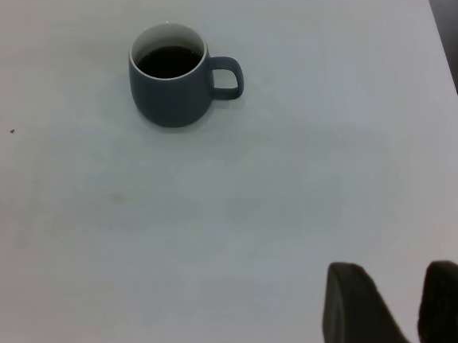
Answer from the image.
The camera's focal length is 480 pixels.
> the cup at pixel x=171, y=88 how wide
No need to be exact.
10 centimeters.
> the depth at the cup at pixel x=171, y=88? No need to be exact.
50 centimeters.
